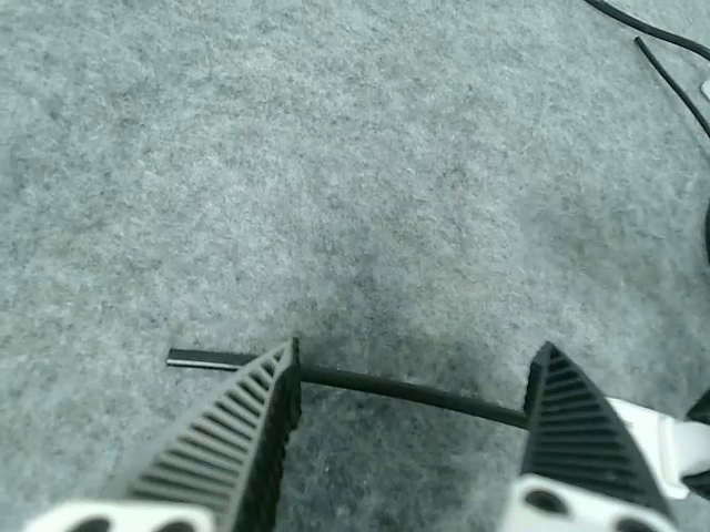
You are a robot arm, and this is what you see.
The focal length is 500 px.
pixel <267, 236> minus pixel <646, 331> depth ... -44 mm
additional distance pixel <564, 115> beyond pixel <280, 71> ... 52 mm
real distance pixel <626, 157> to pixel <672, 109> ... 66 mm
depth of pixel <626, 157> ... 260 mm
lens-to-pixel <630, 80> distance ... 287 mm
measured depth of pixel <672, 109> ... 292 mm
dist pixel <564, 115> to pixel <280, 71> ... 146 mm
